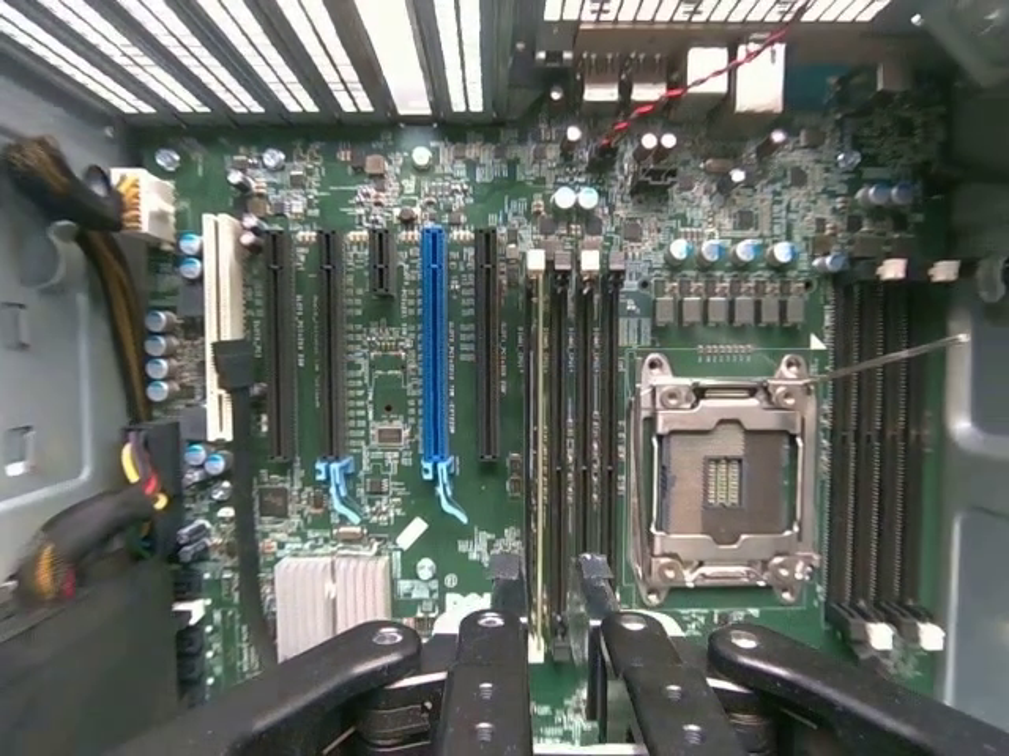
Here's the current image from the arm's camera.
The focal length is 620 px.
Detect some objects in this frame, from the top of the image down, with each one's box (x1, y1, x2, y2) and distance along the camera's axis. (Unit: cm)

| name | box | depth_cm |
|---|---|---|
| green computer motherboard | [145, 93, 946, 742] | 24.9 |
| white PCI slot | [202, 214, 244, 441] | 23.2 |
| blue expansion slot | [421, 225, 468, 523] | 24.0 |
| black RAM slot | [475, 228, 501, 461] | 24.4 |
| black RAM slot | [369, 228, 397, 298] | 24.0 |
| black RAM slot | [263, 230, 296, 461] | 23.9 |
| black RAM slot | [318, 232, 348, 460] | 23.8 |
| black RAM slot | [598, 258, 624, 567] | 24.8 |
| black RAM slot | [545, 269, 571, 646] | 25.0 |
| black RAM slot | [572, 279, 599, 554] | 25.0 |
| black RAM slot | [522, 279, 544, 619] | 24.8 |
| black RAM slot | [853, 284, 884, 602] | 25.3 |
| black RAM slot | [828, 284, 859, 603] | 25.3 |
| black RAM slot | [877, 285, 910, 602] | 25.2 |
| black RAM slot | [900, 285, 936, 605] | 25.2 |
| black cable | [213, 340, 277, 668] | 22.8 |
| black cable | [16, 485, 155, 602] | 18.1 |
| silver heatsink | [274, 556, 391, 660] | 24.3 |

